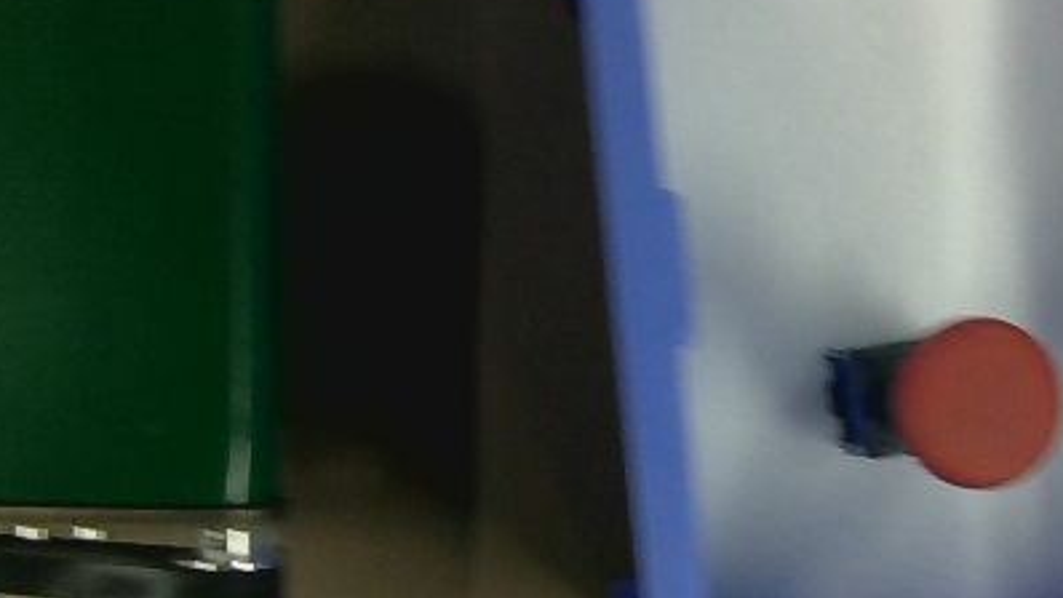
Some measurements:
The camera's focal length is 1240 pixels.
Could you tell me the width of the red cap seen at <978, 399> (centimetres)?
Just about 4.1cm.
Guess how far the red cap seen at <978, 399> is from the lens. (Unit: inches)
About 11.9in from the camera.
